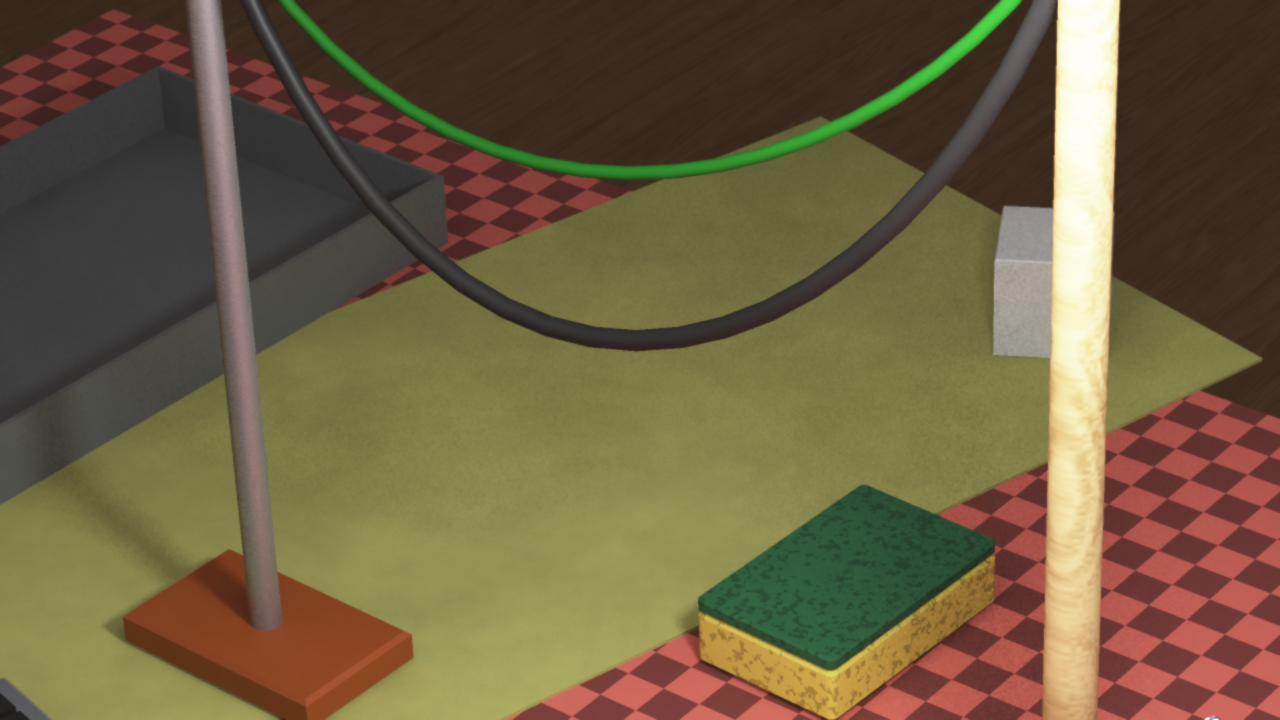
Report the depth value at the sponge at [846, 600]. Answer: Looks like 1.51 meters.
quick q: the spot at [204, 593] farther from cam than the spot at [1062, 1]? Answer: yep
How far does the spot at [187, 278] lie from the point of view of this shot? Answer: Depth: 1.79 meters.
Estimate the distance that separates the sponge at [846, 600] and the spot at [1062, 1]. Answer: Estimated: 0.43 meters.
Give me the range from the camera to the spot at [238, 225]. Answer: 1.44 meters, roughly.
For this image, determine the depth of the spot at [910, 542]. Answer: The camera is 1.54 meters from the spot at [910, 542].
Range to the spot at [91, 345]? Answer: The spot at [91, 345] sits about 1.74 meters away.
